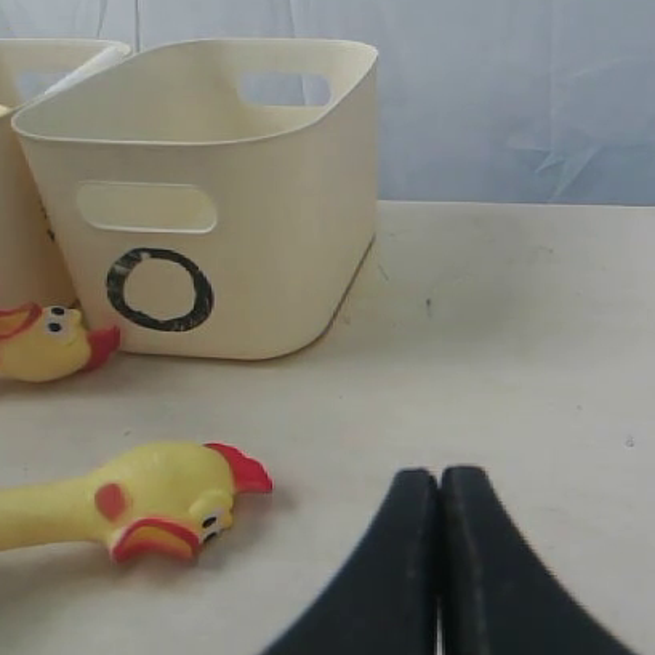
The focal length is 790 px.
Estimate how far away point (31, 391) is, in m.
0.47
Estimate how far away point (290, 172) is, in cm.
42.3
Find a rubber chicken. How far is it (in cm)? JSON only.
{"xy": [31, 343], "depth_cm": 44.7}
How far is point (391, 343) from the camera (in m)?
0.50
